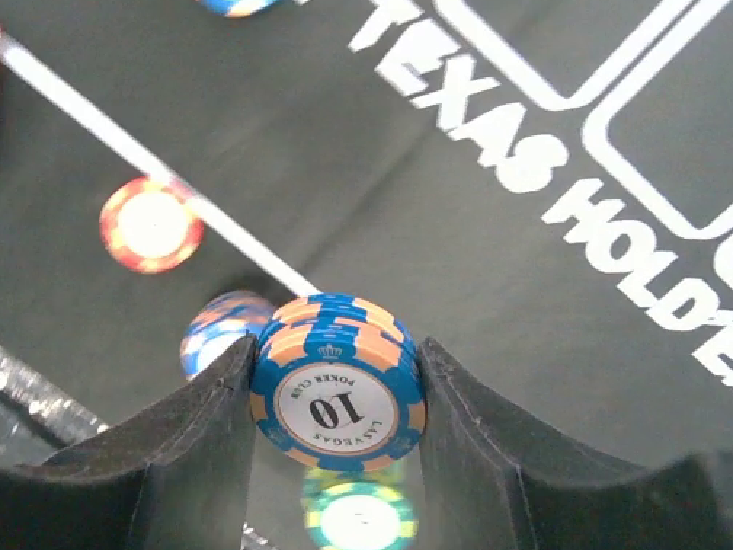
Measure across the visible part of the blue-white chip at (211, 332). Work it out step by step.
Physical size ≈ 4.5 cm
Endpoints: (180, 353), (265, 298)
Size in pixels = √((265 - 180)² + (353 - 298)²) = 101 px
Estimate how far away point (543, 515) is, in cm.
5.6
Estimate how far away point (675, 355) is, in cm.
25.3
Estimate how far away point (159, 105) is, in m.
0.236
